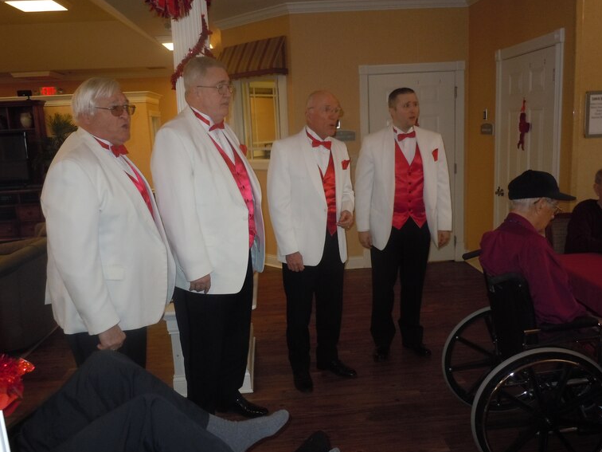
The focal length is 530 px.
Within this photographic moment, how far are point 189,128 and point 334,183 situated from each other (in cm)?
94

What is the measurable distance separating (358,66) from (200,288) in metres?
3.70

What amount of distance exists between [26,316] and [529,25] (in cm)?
420

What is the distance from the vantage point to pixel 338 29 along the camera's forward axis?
5.11m

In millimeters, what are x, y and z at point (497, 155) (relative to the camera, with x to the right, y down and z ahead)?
(1738, -628, 4696)

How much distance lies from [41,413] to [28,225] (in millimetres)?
6851

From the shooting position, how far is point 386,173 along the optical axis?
3011mm

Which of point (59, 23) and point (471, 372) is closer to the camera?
point (471, 372)

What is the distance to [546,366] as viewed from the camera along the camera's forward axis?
3.23m

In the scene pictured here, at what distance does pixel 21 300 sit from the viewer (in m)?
3.52

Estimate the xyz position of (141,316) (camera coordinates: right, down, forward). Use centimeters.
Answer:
(-57, 32, 188)

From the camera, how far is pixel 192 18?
260 centimetres

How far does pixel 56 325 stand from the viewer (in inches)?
160

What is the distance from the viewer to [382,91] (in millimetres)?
5223

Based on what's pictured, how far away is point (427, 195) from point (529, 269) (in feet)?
3.27

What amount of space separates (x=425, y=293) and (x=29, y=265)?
3023 millimetres

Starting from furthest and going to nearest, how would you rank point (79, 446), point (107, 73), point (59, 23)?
point (107, 73)
point (59, 23)
point (79, 446)

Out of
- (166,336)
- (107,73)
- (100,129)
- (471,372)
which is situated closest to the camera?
(100,129)

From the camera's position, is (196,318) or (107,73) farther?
(107,73)

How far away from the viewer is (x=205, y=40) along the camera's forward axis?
103 inches

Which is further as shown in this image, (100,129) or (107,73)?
(107,73)

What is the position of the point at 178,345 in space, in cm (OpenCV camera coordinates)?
(-63, 61, 271)

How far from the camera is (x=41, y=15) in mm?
7114
